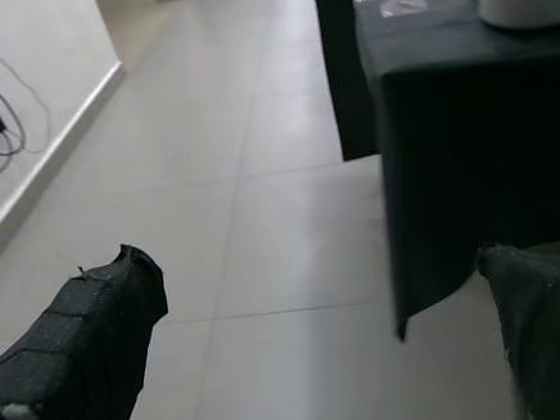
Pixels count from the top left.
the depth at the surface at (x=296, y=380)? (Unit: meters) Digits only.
0.947
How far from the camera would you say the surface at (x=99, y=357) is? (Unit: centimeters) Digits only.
7.6
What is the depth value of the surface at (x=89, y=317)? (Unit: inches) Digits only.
3.1
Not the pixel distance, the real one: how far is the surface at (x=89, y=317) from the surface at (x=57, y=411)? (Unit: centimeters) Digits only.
1.5
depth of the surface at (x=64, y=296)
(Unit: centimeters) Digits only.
8.6
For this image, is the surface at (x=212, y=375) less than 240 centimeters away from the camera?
Yes
